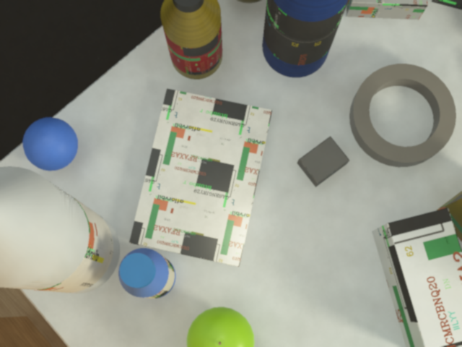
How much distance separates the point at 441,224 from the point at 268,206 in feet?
0.592

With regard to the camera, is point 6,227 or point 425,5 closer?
point 6,227

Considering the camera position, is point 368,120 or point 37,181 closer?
point 37,181

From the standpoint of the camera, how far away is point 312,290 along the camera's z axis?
0.699 metres

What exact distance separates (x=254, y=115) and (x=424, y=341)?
289 mm

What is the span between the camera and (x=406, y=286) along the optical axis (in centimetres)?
62.8

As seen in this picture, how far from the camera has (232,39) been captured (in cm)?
75.5

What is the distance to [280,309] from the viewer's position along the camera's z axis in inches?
27.38

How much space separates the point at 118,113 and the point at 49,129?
0.290 ft

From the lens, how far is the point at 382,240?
0.672 m

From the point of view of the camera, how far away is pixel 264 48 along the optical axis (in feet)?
2.393

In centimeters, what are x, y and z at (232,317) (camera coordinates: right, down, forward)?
(0.2, 14.0, 64.3)

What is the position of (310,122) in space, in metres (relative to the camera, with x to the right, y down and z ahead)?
(0.089, -0.057, 0.735)

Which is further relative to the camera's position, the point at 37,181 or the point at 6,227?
the point at 37,181

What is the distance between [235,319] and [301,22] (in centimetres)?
28.8

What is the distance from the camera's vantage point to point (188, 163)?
714 millimetres

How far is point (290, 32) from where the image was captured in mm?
630
